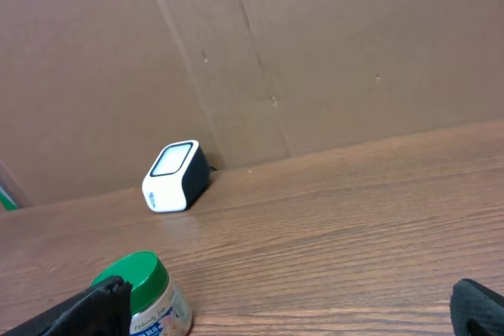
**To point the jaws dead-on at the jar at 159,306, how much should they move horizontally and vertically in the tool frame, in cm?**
12.7 cm to the left; 15.6 cm down

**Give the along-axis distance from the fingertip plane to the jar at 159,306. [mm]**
141 mm

